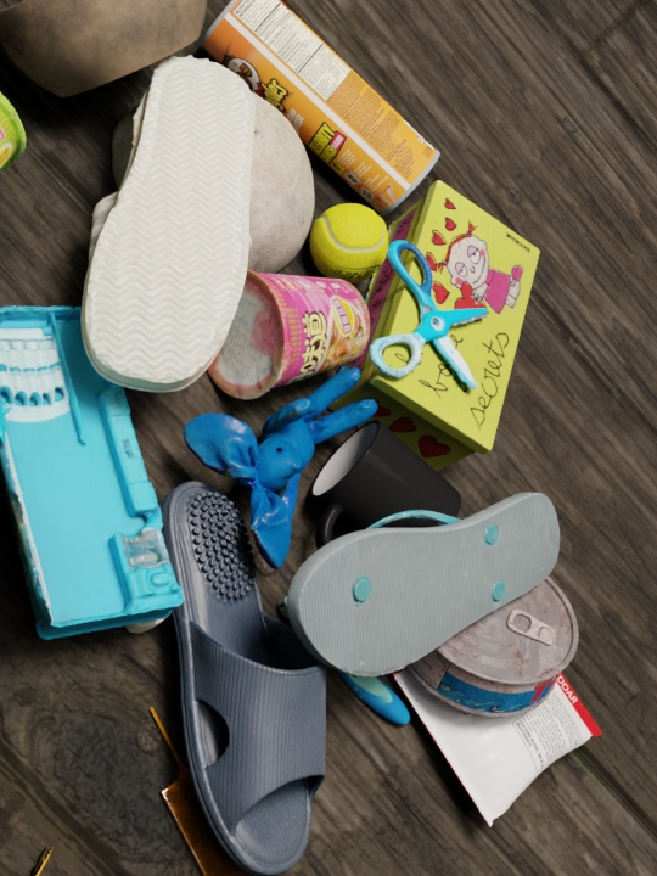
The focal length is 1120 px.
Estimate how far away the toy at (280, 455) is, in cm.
80.7
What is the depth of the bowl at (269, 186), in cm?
88.6
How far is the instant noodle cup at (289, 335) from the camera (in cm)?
85.6
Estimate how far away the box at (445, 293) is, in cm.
94.1
